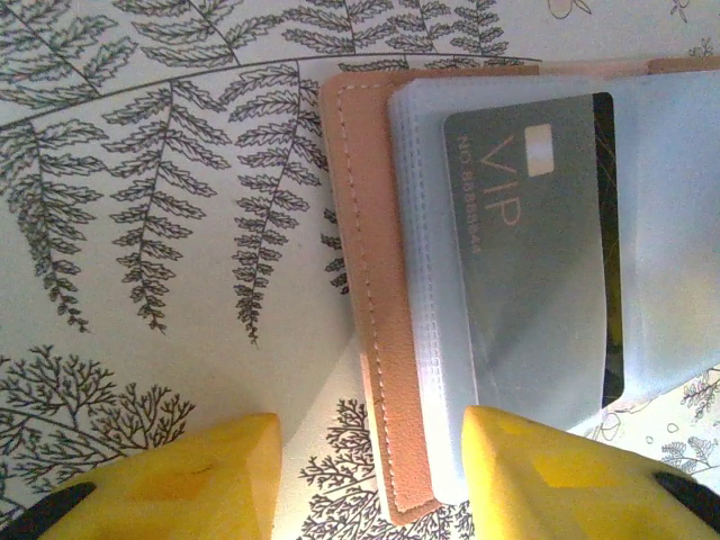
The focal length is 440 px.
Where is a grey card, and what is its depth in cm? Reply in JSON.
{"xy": [521, 160], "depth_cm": 9.7}
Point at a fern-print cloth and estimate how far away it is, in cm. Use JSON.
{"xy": [173, 281], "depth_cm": 8.3}
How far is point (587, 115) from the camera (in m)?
0.105
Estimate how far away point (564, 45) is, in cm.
11.6
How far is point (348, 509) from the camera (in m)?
0.105
